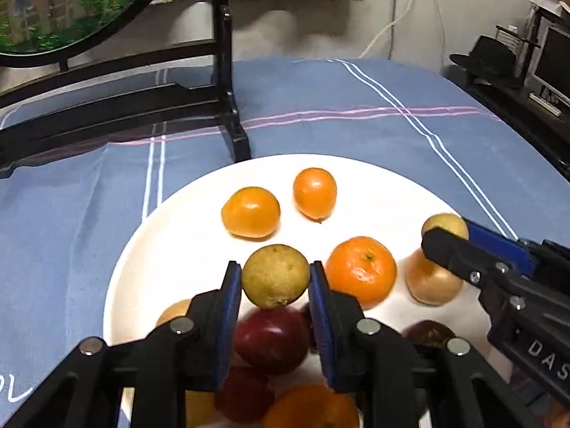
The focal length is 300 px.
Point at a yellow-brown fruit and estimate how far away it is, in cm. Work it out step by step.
Position in the image: (276, 281)
Edge pixels: (241, 276), (309, 276)
Span in pixels = 309 - 241 = 68 px
Physical span ≈ 2.5 cm
Depth = focal length · physical span / span in pixels = 300 · 2.5 / 68 = 11.0 cm
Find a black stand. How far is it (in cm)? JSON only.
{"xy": [101, 115], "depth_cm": 28.5}
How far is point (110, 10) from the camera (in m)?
0.22
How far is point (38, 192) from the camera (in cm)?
24.9
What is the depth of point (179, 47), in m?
0.27
